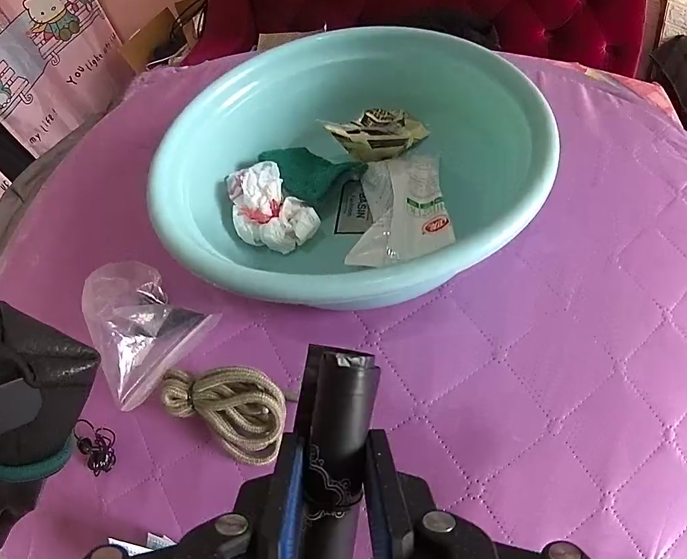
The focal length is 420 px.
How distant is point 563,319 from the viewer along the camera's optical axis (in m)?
0.25

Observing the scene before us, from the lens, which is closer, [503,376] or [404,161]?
[503,376]

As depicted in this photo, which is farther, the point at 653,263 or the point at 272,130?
the point at 272,130

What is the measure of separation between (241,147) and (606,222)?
0.998 feet

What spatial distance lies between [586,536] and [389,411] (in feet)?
0.48

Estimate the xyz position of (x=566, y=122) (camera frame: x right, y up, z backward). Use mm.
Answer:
(216, 160, -344)

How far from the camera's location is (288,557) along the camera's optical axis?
0.225ft

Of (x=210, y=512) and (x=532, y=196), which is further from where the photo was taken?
(x=210, y=512)

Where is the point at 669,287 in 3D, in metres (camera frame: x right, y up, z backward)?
(0.241, 0.004, -0.238)

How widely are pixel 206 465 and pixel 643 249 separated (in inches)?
14.05

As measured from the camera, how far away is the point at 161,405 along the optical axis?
27.2cm

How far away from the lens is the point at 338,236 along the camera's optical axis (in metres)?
0.32

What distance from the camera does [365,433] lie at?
10.7cm

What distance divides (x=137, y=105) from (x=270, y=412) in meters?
0.48

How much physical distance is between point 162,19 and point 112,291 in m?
1.40

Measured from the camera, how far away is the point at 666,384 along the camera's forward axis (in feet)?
0.67

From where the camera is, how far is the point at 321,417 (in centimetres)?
10.6

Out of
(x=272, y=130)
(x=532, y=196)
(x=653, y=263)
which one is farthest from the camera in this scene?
(x=272, y=130)

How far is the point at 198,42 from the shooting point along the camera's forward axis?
1.04 meters

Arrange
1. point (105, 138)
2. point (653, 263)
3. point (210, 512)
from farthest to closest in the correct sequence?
point (105, 138) → point (653, 263) → point (210, 512)

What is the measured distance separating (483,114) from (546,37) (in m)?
0.91

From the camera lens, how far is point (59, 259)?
14.61 inches

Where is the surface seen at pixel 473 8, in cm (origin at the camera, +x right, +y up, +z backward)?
(33.8, 72.6, -88.3)
